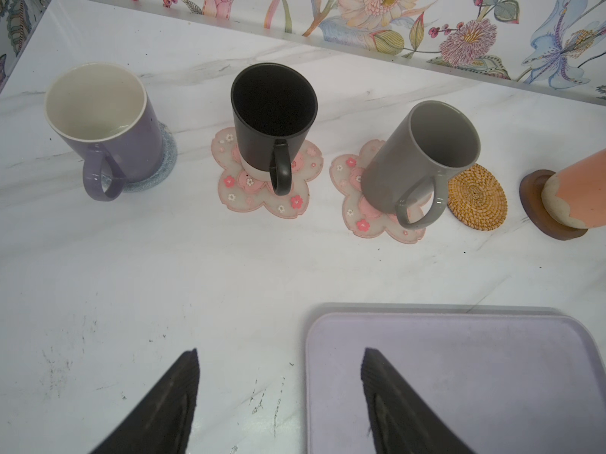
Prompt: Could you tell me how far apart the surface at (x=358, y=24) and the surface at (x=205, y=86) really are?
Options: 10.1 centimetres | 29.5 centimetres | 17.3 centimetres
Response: 29.5 centimetres

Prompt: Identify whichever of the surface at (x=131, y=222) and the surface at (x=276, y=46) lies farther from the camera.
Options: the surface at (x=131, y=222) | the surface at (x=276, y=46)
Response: the surface at (x=276, y=46)

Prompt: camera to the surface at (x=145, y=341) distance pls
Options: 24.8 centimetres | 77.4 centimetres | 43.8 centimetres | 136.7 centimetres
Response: 24.8 centimetres

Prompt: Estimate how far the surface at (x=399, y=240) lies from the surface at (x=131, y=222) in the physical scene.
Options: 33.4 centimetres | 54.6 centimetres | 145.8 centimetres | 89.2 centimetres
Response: 33.4 centimetres

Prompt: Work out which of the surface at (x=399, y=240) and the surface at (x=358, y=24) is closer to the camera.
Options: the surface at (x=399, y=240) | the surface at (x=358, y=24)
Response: the surface at (x=399, y=240)

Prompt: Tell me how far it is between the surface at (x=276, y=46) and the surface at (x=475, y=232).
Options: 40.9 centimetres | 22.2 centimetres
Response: 40.9 centimetres

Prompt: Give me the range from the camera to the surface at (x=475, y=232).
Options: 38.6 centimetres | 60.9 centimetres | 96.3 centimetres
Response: 38.6 centimetres

